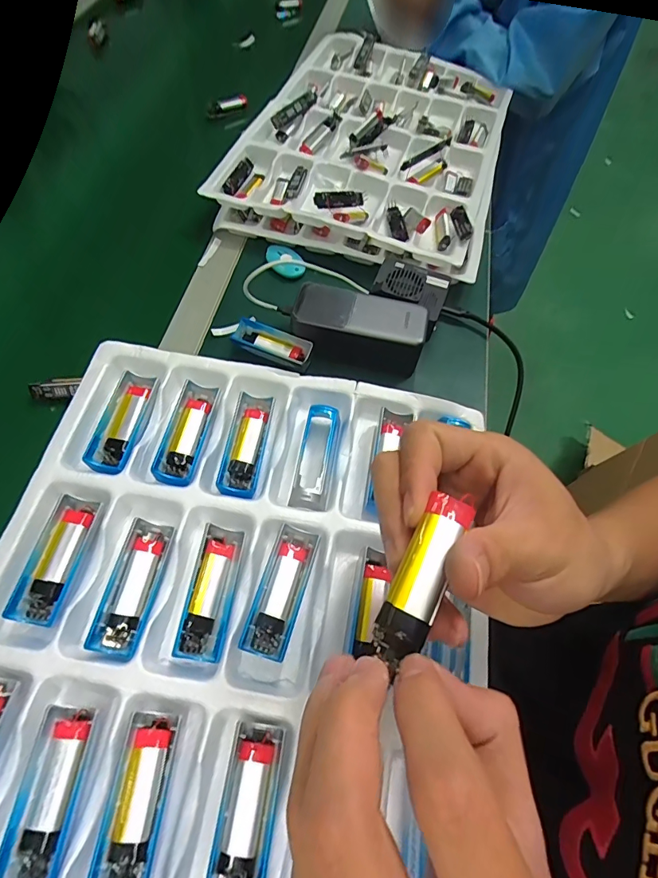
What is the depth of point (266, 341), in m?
0.438
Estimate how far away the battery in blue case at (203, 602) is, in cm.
28.0
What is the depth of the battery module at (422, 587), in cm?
16.3
